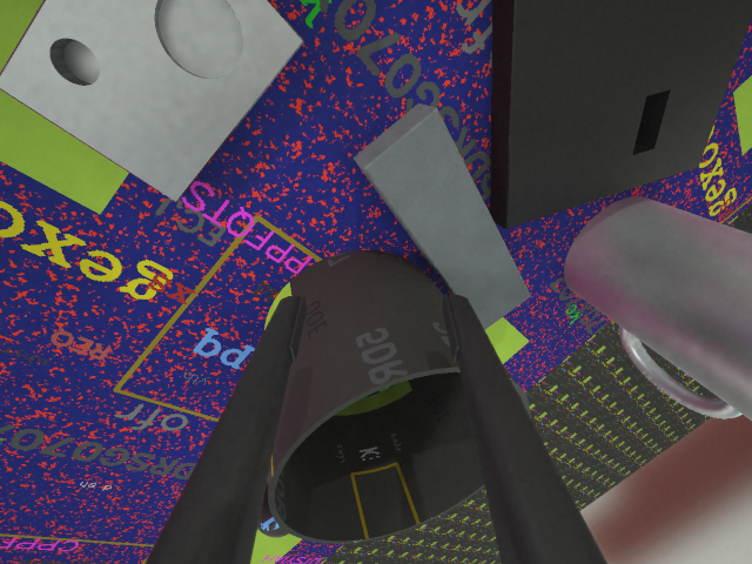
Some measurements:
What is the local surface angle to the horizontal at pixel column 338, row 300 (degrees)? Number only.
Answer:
89
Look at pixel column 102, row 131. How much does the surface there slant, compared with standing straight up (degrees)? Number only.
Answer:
90
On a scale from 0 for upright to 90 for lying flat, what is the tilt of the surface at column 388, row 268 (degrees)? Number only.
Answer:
1
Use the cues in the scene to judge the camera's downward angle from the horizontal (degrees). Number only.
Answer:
54
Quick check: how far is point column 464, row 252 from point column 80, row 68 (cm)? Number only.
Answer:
15
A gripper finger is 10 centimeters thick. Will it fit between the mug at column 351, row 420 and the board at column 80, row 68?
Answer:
No.
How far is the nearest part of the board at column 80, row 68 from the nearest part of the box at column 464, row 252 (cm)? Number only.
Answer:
4
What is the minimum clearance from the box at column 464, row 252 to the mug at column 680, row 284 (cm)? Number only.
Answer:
4
